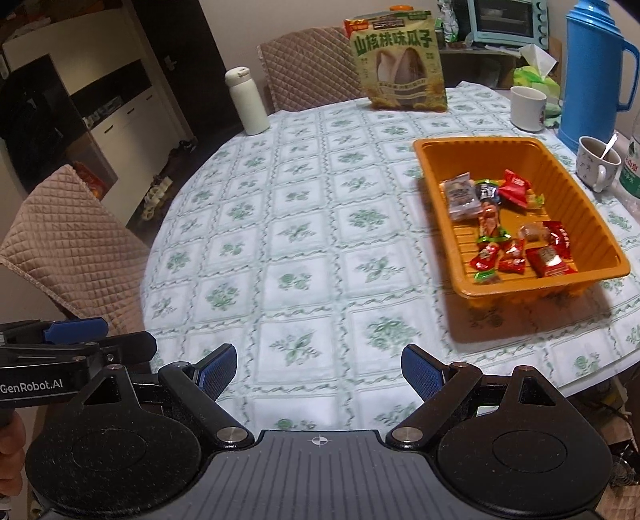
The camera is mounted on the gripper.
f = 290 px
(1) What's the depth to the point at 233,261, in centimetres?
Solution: Roughly 41.6 cm.
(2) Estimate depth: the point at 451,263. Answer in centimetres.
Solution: The depth is 24.8 cm.
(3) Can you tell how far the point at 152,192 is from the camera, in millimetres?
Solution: It's about 2207 mm away.
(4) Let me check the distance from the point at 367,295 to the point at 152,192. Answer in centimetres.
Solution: Best guess: 250.5 cm.
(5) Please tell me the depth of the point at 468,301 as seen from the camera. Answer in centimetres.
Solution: Maybe 28.8 cm.
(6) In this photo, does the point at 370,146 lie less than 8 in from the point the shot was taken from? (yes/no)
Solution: no
